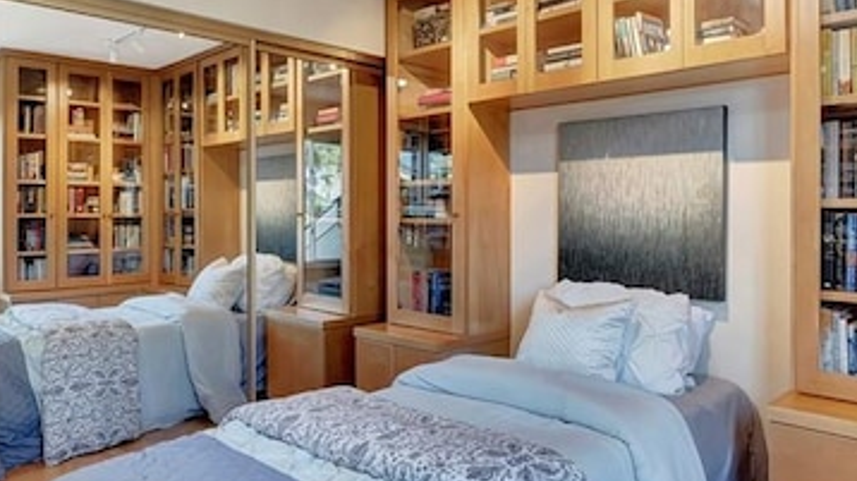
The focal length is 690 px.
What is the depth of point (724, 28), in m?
2.502
